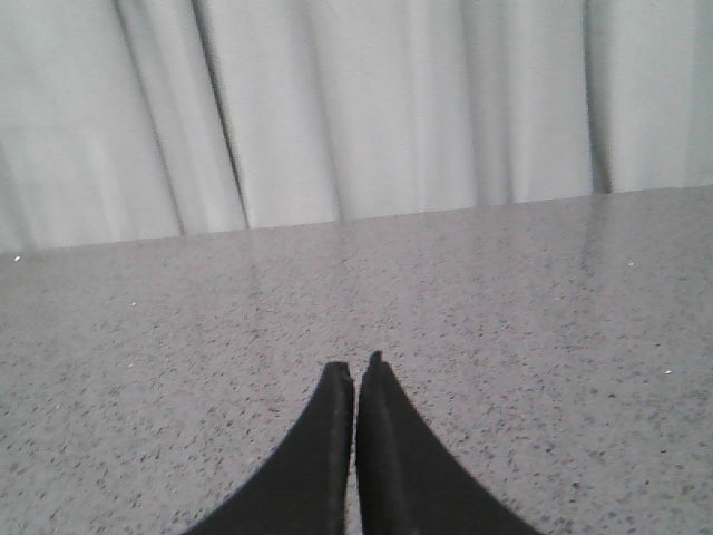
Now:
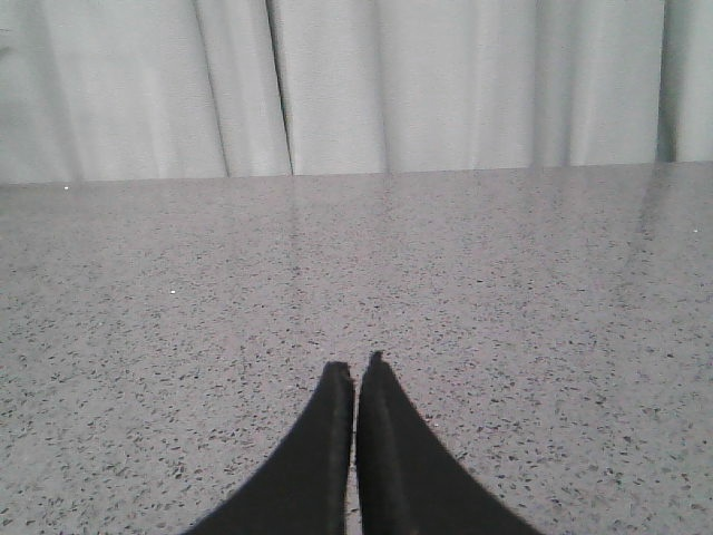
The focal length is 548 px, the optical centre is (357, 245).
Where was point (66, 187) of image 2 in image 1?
[16, 258]
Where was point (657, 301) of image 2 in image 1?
[598, 339]
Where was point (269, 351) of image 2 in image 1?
[229, 423]
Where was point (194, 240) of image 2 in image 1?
[150, 307]
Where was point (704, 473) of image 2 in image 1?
[646, 513]
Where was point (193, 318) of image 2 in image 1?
[152, 393]
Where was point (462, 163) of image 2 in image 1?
[413, 206]
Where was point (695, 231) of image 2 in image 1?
[630, 263]
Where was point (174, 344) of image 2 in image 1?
[133, 423]
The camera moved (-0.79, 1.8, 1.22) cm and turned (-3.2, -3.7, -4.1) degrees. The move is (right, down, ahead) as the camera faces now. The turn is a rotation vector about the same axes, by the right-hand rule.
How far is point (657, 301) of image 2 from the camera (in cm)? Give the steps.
Match in image 1: (598, 339)
Lens distortion: small
Without the rotation = (598, 339) rotated by (3.2, 3.7, 4.1) degrees = (633, 329)
Shift in y = 329 − 301 = 28 px
Pixels from centre = 329 − 245 = 84 px
Depth = (focal length × move down − pixels from centre × move ahead) ÷ shift = (548 × 1.8 − 84 × 1.22) ÷ 28 = (986.4 − 102.48) ÷ 28 = 883.92 ÷ 28 = 31.6 cm
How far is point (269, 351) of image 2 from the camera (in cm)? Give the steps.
Match in image 1: (229, 423)
Lens distortion: small
Without the rotation = (229, 423) rotated by (3.2, 3.7, 4.1) degrees = (257, 380)
Shift in y = 380 − 351 = 29 px
Pixels from centre = 380 − 245 = 135 px
Depth = (focal length × move down − pixels from centre × move ahead) ÷ shift = (548 × 1.8 − 135 × 1.22) ÷ 29 = (986.4 − 164.7) ÷ 29 = 821.7 ÷ 29 = 28.3 cm
